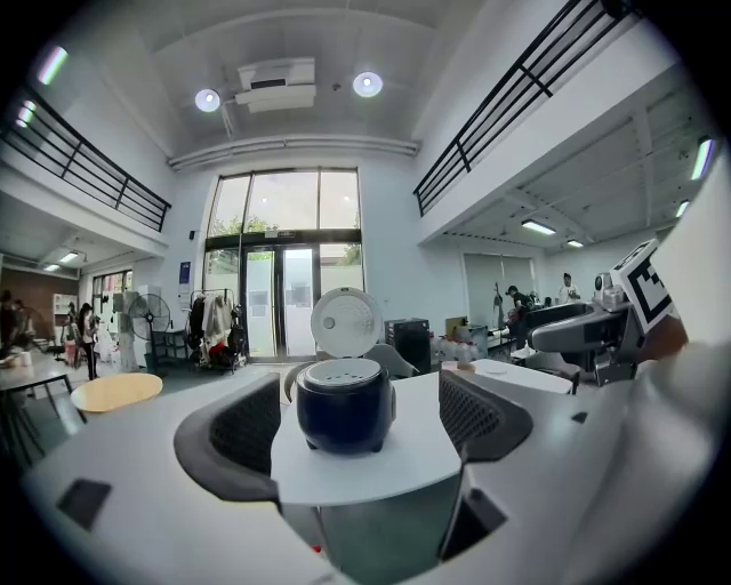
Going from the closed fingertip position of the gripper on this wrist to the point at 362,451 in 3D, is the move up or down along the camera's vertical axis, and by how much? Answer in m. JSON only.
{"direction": "down", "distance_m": 0.407}

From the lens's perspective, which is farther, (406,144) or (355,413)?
(406,144)

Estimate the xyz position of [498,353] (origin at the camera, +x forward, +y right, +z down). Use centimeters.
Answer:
(380.8, 350.4, 165.9)

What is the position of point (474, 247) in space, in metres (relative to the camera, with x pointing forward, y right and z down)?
(4.556, 3.189, -1.279)

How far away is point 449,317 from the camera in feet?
13.646

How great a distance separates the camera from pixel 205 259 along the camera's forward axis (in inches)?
143.79

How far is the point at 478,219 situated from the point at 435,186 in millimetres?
1236

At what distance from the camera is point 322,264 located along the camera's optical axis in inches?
161.45

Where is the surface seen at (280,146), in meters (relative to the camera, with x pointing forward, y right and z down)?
(3.666, -2.322, -3.933)

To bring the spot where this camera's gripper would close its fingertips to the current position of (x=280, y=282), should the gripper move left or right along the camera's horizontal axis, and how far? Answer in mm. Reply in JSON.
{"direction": "left", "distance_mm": 2030}

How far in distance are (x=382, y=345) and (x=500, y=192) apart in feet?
8.255

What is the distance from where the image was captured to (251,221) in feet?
13.030

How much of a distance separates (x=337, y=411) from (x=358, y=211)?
466.9 cm

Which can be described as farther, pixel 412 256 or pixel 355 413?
pixel 412 256

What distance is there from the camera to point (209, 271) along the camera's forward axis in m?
3.692

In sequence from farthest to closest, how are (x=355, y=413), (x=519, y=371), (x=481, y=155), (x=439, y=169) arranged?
1. (x=439, y=169)
2. (x=481, y=155)
3. (x=519, y=371)
4. (x=355, y=413)

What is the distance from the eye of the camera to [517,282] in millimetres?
4734

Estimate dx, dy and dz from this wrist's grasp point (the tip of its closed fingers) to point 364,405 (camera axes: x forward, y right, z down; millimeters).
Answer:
(291, -10, 240)

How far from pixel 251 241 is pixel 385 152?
448.1 cm

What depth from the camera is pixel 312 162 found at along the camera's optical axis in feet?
13.860

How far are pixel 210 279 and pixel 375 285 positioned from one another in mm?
4281

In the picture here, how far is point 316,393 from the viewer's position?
0.394m

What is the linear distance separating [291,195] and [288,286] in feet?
8.200

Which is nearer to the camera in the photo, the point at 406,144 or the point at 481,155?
the point at 481,155

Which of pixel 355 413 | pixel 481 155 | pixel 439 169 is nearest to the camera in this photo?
pixel 355 413

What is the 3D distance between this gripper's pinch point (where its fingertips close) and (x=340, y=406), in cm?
36.4

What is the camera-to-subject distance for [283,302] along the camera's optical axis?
3.863m
